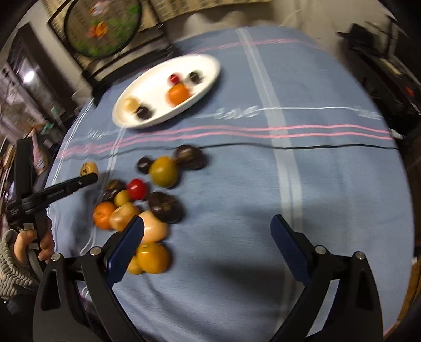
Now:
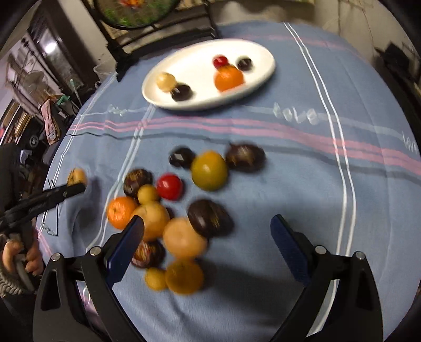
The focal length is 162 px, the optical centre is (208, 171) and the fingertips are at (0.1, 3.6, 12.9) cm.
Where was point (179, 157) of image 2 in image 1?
[143, 165]
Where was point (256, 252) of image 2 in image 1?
[206, 234]
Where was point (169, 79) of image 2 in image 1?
[133, 102]
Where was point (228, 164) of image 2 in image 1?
[178, 164]
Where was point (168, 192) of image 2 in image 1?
[136, 193]
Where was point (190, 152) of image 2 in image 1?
[151, 160]
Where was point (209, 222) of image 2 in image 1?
[161, 208]
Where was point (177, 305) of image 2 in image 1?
[152, 284]
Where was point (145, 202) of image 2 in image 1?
[121, 204]
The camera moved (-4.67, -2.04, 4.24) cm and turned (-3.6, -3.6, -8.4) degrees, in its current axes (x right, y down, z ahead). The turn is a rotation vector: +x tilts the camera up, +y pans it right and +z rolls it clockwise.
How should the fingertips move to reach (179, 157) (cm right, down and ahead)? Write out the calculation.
Match in image 1: (143, 165)
Lens distortion: too large to triangulate
Estimated depth ≈ 19.8 cm
Right of the camera = (x − centre x) × depth ÷ focal length = (179 − 208) × 19.8 ÷ 162 = -3.5 cm
Down from the camera = (y − centre y) × depth ÷ focal length = (157 − 171) × 19.8 ÷ 162 = -1.7 cm
Offset = (right, down, depth) − fingertips = (-3.5, -1.7, 19.8) − (0.1, 3.6, 12.9) = (-3.6, -5.3, 6.9) cm
Would the fingertips close on that exact spot? no
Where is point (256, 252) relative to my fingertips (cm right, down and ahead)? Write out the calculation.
Match in image 1: (206, 234)
Lens distortion: too large to triangulate
Estimated depth ≈ 14.1 cm
Right of the camera ≈ 4.7 cm
Down from the camera ≈ 8.0 cm
Offset = (right, down, depth) − fingertips = (4.7, 8.0, 14.1) − (0.1, 3.6, 12.9) = (4.6, 4.4, 1.2) cm
Would the fingertips close on that exact spot? no
